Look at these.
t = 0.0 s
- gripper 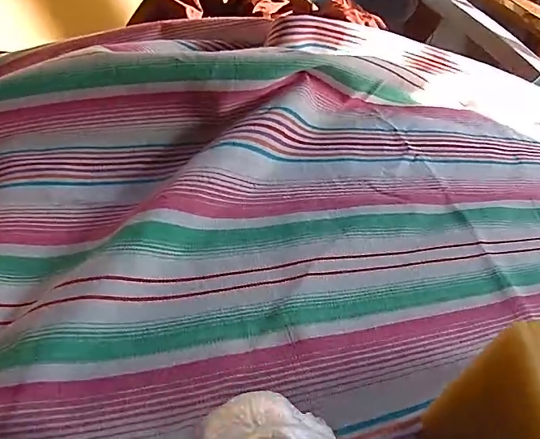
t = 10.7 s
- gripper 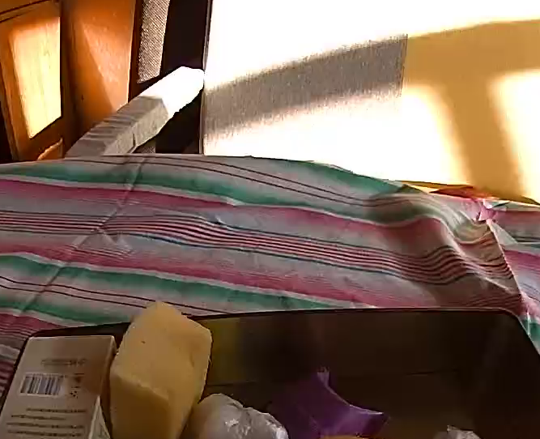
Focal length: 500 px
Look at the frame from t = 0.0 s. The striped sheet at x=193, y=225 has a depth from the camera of 219 millimeters.
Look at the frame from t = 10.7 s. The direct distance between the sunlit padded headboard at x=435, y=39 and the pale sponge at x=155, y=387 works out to 848 millimeters.
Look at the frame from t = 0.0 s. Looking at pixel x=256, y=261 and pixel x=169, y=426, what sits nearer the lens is pixel x=169, y=426.
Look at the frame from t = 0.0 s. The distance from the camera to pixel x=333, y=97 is 324 millimeters.
